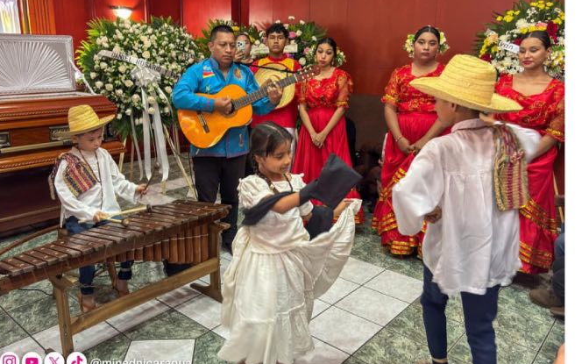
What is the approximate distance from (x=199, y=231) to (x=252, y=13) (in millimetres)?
4736

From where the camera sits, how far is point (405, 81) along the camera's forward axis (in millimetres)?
3562

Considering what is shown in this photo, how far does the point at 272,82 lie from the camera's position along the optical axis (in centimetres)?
321

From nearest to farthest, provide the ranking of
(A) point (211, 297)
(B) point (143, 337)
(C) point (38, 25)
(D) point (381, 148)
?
(B) point (143, 337) < (A) point (211, 297) < (D) point (381, 148) < (C) point (38, 25)

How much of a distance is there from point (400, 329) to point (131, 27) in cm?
346

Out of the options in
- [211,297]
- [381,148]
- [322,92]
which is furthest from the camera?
[381,148]

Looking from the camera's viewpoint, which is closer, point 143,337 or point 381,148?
point 143,337

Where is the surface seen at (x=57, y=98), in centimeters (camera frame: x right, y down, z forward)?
(-191, -68, 343)

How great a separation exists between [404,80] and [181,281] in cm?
233

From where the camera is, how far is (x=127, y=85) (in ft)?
12.8

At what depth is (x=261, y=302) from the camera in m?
1.83

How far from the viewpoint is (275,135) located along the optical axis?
5.95ft

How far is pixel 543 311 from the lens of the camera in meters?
2.91

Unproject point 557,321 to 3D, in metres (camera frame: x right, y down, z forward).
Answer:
(1.63, 0.85, 2.81)

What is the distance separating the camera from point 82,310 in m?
2.65

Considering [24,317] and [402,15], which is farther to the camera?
[402,15]

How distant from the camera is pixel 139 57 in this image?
397cm

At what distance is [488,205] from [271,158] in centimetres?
87

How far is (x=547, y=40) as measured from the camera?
3.02 meters

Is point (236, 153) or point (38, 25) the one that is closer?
point (236, 153)

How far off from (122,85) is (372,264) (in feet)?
8.95

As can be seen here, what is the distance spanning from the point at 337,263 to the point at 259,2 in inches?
207

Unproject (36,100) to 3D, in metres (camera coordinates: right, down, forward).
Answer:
(-2.01, -0.64, 3.30)
